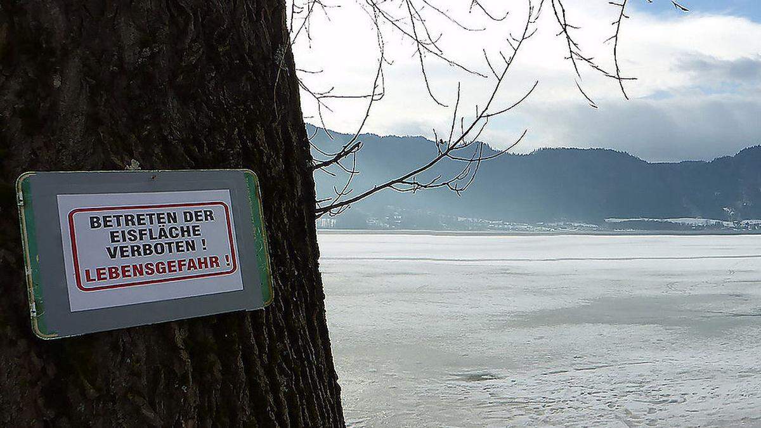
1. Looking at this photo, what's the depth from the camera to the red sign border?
204 centimeters from the camera.
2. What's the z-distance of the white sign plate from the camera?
Looks like 202 centimeters.
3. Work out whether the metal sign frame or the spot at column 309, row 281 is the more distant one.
The spot at column 309, row 281, it's more distant.
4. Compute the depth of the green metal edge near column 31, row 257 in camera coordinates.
Roughly 195 centimeters from the viewpoint.
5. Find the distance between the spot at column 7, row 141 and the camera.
198 centimeters, roughly.
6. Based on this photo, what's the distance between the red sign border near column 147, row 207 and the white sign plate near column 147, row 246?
They're about 7 centimeters apart.
